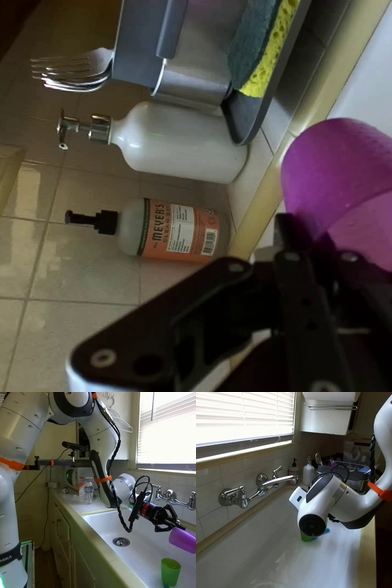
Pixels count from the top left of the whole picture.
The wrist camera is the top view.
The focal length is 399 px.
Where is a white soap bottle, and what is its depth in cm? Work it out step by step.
Pixel: (184, 143)
Edges: (57, 123), (248, 152)
Size in the image = sqrt((248 - 57)^2 + (152 - 123)^2) = 193 px
Actual size: about 20.6 cm
Distance = focal length * actual size / size in the image = 399 * 20.6 / 193 = 42.6 cm
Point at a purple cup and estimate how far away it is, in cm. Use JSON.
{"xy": [355, 163], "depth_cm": 14.5}
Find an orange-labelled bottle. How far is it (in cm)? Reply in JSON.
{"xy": [175, 231], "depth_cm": 45.4}
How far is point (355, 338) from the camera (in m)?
0.09
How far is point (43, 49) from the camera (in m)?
0.74
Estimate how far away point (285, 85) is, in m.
0.39
